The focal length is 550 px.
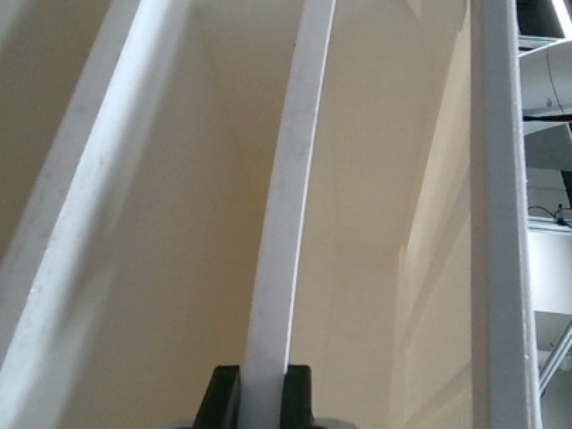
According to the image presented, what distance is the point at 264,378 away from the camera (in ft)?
0.486

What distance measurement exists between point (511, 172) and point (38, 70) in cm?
19.3

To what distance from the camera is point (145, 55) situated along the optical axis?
202 mm

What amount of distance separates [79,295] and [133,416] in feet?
0.215

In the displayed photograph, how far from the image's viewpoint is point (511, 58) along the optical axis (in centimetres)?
18.1

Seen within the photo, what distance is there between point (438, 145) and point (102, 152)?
19.2 cm

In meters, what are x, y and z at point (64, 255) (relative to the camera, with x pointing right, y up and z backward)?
(-0.066, -0.012, -0.165)

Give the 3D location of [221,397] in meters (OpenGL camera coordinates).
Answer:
(-0.016, -0.047, -0.142)

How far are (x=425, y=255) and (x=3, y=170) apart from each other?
226 mm

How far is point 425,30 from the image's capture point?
0.248 meters

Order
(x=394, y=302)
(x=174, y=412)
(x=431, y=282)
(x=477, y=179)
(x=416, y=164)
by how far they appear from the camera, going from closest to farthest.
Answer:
(x=477, y=179)
(x=174, y=412)
(x=431, y=282)
(x=416, y=164)
(x=394, y=302)

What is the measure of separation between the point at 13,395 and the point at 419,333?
22.2 centimetres

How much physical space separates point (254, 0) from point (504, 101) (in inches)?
4.88

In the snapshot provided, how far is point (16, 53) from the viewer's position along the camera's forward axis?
8.80 inches

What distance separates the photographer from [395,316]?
479 millimetres

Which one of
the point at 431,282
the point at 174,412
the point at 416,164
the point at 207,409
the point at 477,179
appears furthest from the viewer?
the point at 416,164

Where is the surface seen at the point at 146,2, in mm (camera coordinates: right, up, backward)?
(-51, 78, -197)

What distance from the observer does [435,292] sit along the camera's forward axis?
25.6 centimetres

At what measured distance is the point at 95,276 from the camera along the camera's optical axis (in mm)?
184

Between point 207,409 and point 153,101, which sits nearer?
point 207,409

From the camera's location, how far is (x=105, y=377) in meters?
0.195

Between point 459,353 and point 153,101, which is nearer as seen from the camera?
point 459,353

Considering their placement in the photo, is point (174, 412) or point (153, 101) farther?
point (174, 412)
